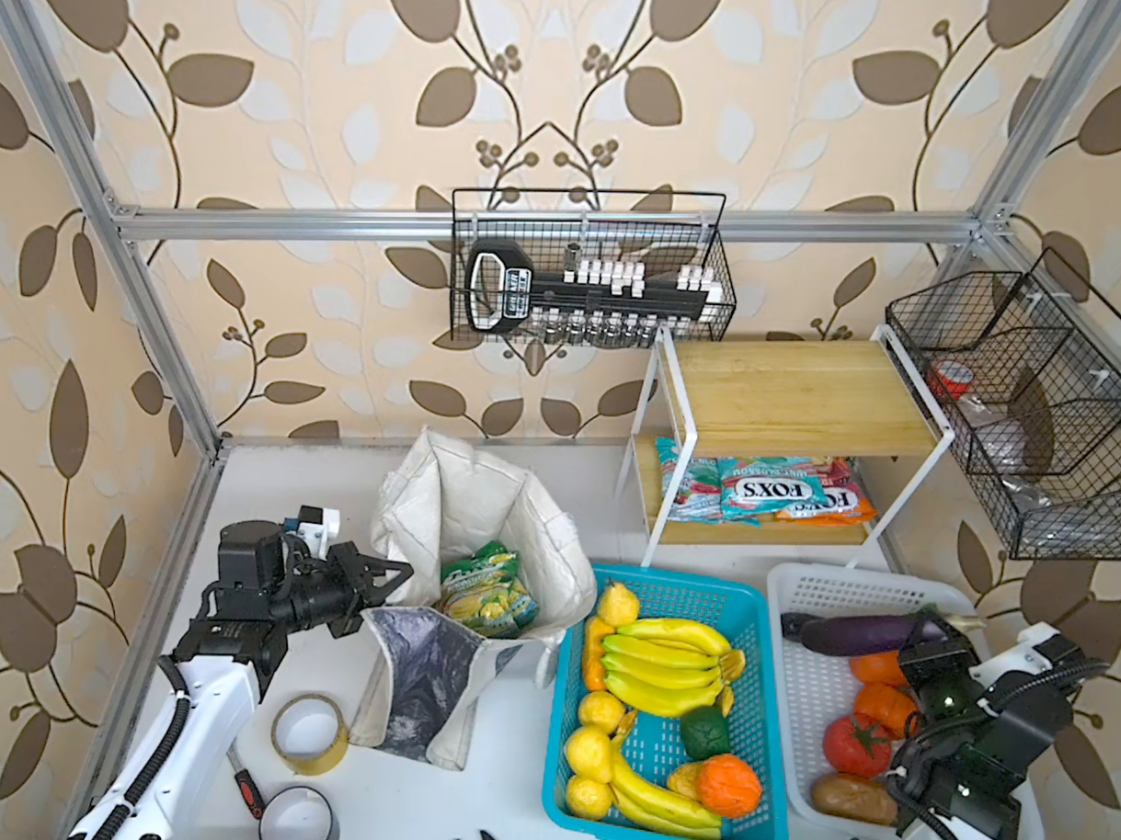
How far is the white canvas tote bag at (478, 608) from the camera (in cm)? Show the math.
Endpoints: (462, 762), (493, 453)
True size ≈ 40.2 cm
Size in pixels = sqrt((493 - 462)^2 + (762 - 453)^2) = 311 px
Focal length ≈ 680 px
Depth = focal length * true size / size in pixels = 680 * 40.2 / 311 = 87.9 cm
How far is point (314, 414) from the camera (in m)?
1.217
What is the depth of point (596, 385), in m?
1.170
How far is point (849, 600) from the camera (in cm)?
94.9
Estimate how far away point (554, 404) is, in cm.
121.1
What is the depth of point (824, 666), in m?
0.952
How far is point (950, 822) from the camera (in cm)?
55.0
